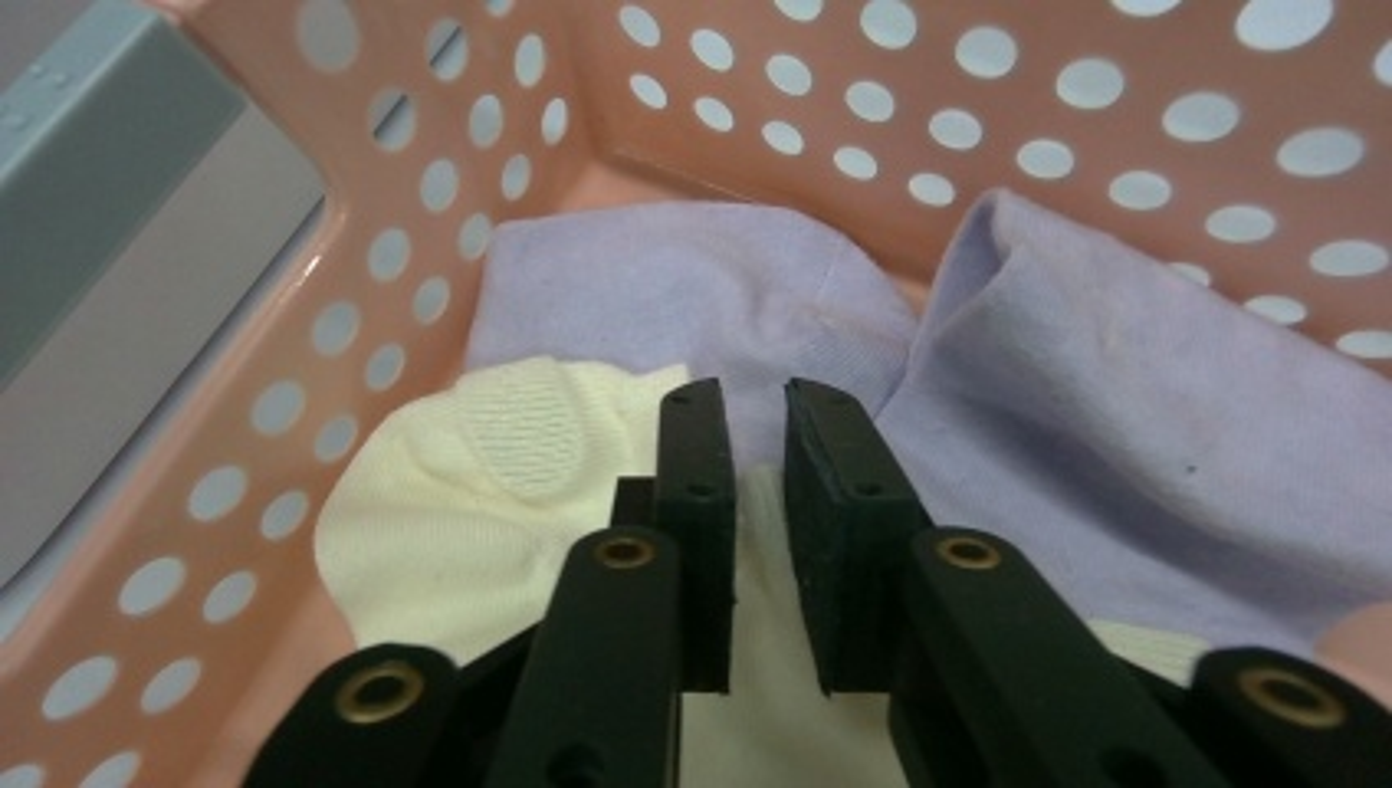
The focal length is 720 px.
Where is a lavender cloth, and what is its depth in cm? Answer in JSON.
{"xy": [733, 290], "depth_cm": 12.6}
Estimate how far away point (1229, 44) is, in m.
0.09
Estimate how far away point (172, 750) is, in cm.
11.6
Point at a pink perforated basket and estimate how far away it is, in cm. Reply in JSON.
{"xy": [1180, 119], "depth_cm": 9.8}
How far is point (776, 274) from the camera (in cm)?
13.2
